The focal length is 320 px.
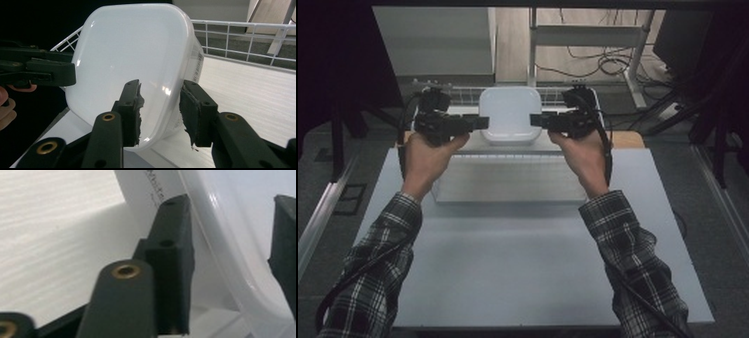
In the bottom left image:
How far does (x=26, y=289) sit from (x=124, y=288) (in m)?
0.323

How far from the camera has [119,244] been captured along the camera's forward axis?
0.420 metres

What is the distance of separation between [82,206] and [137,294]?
39.6 centimetres

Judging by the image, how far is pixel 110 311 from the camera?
6.3cm

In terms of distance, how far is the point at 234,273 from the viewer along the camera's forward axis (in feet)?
0.413

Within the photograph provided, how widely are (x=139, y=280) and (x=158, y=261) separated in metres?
0.010

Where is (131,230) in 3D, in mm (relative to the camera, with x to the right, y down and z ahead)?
(-20, -32, 435)

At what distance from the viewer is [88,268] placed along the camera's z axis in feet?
1.292

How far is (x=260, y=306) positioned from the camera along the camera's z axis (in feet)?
0.418

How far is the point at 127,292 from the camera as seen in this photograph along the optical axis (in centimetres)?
6.8

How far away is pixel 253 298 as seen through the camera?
0.127m

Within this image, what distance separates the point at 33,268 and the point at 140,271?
331 millimetres

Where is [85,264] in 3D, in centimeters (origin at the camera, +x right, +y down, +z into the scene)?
(-7.0, 1.1, 39.7)

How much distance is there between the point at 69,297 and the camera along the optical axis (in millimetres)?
364

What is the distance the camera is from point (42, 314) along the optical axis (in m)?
0.350

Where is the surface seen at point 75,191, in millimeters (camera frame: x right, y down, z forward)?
(-97, -86, 462)

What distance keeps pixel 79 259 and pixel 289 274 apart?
1.093 feet
